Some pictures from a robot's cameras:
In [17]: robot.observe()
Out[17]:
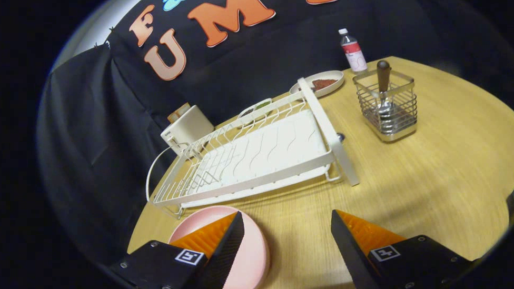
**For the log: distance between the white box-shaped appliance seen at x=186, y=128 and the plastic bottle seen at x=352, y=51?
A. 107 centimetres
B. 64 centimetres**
B

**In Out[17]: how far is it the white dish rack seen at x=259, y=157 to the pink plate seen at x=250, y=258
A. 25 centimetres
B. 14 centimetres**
A

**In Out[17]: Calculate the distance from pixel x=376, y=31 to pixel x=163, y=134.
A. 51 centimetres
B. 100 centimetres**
B

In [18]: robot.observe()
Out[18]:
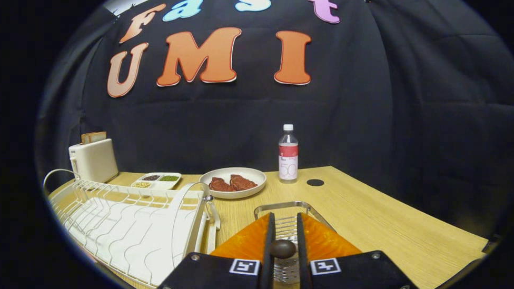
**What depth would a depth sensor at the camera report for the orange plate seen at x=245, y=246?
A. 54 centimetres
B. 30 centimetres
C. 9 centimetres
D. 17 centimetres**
C

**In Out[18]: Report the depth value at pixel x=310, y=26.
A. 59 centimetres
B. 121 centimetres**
A

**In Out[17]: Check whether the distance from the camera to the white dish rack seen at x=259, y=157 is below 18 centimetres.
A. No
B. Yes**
A

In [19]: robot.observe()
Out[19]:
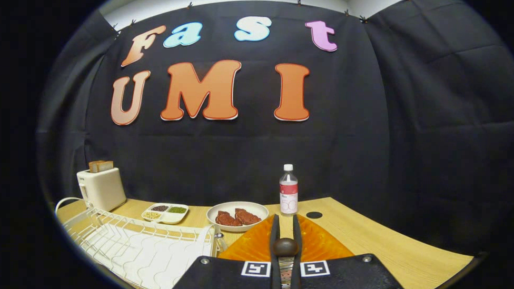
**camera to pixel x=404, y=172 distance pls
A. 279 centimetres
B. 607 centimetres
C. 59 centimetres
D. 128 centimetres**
C

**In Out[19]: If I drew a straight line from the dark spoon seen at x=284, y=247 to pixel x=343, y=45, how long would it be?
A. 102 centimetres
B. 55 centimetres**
A

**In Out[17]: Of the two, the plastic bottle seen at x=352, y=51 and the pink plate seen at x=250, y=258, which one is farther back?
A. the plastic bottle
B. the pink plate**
A

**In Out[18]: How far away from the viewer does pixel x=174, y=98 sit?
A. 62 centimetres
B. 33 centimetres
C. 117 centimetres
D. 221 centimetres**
A

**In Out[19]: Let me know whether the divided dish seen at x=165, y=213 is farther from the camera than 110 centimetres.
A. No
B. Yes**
A

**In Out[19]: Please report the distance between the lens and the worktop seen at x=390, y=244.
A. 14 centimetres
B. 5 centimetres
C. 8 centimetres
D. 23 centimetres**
D

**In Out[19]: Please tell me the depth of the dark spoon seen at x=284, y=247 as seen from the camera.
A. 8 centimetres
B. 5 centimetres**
A

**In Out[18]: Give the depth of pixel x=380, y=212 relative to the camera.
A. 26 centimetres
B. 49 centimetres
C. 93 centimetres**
A

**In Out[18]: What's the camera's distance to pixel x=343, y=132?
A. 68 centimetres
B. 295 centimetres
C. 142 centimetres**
A

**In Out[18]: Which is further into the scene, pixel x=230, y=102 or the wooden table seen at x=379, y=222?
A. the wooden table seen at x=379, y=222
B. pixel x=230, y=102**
B

